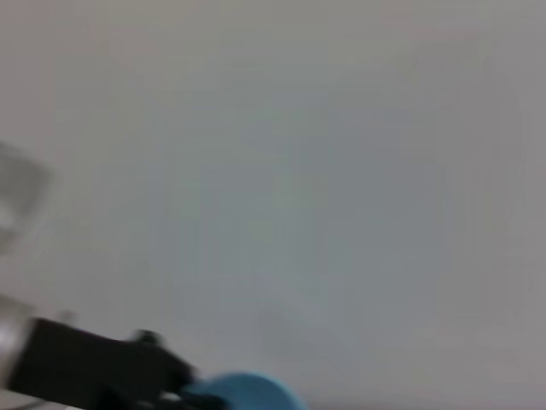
Looking at the spot at pixel <452, 127> and the spot at pixel <232, 267>, what sits nearer the lens is the spot at pixel <452, 127>.
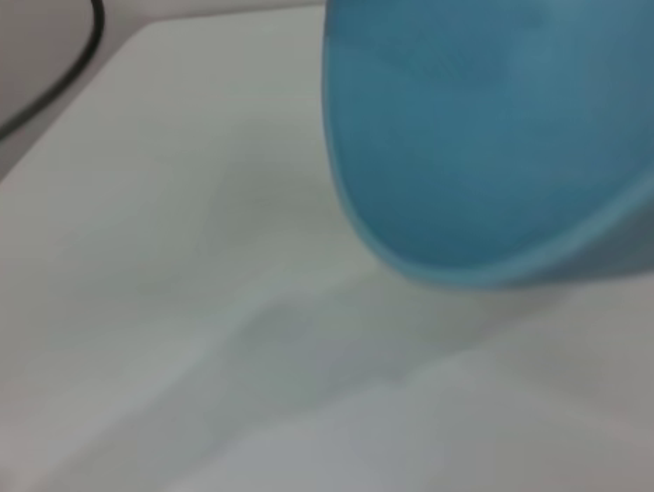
Looking at the spot at pixel <102, 227> and the spot at pixel <125, 327>, what sits nearer the lens is the spot at pixel <125, 327>.
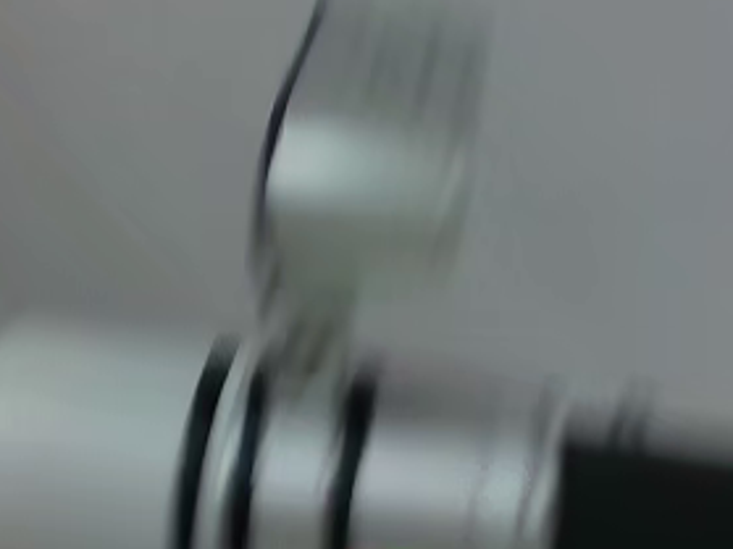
Looking at the spot at pixel <689, 40> and the spot at pixel <505, 248>, what sits nearer the lens is the spot at pixel <689, 40>.
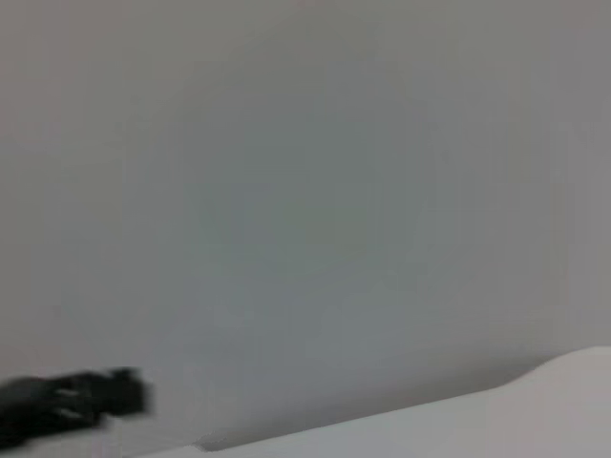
Looking at the spot at pixel <474, 251> and the spot at pixel <43, 300>, what sits nearer the lens is the spot at pixel <474, 251>.
